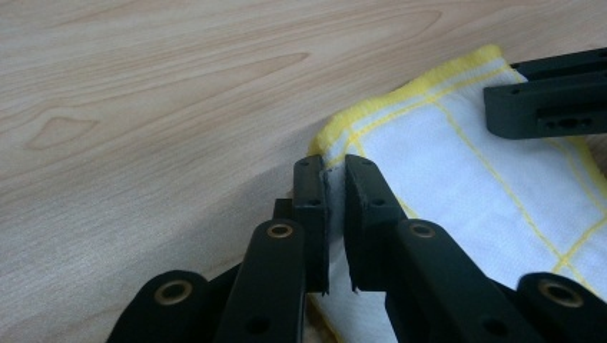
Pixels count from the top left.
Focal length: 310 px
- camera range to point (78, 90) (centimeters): 11.3
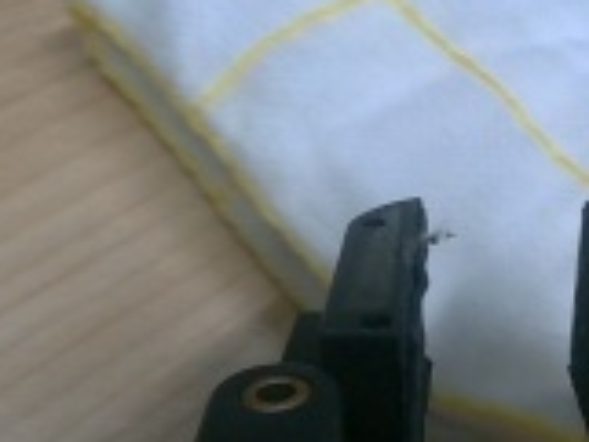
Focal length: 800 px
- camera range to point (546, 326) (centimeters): 11.1
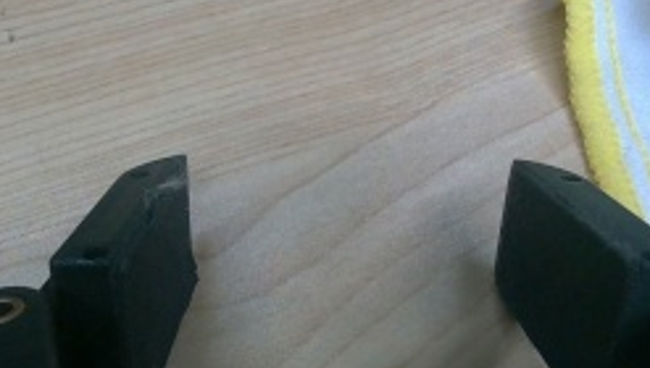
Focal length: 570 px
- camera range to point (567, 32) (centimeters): 13.1
